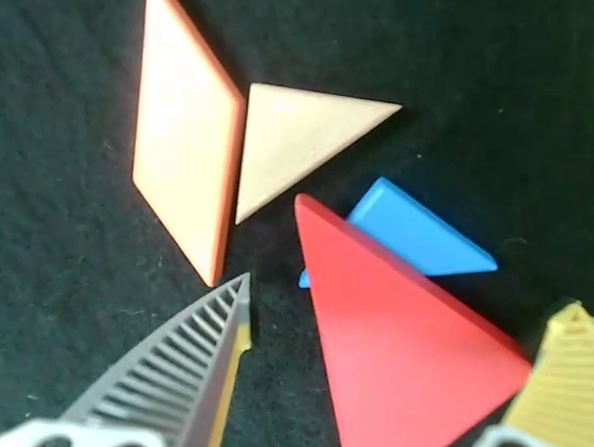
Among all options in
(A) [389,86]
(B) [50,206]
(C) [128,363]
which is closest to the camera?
(C) [128,363]

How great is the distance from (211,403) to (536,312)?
0.273ft

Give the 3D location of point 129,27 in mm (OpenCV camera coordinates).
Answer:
(-43, -51, 119)

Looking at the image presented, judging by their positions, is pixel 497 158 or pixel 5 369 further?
pixel 5 369

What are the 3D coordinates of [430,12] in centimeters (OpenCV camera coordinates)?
(3.0, -4.8, 10.6)

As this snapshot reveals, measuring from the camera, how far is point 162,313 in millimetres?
137

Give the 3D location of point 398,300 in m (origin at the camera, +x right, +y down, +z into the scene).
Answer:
(0.024, 0.018, 0.111)

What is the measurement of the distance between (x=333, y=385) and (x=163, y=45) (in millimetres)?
94

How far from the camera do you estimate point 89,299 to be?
141 mm

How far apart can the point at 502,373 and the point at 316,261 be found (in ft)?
0.167

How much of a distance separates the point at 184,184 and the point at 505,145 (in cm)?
7.8

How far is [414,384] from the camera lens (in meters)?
0.117

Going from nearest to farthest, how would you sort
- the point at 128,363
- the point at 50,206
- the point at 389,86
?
the point at 128,363 < the point at 389,86 < the point at 50,206

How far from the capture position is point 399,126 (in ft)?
0.371

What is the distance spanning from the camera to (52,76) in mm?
126

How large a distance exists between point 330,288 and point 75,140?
0.270ft

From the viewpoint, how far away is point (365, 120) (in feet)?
0.354

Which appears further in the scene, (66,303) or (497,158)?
(66,303)

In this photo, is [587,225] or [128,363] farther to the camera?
[587,225]

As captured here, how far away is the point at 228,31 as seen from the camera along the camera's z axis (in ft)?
0.376

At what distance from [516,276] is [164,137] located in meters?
0.094

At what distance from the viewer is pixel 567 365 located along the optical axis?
9.9 cm

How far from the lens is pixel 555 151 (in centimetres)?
10.9
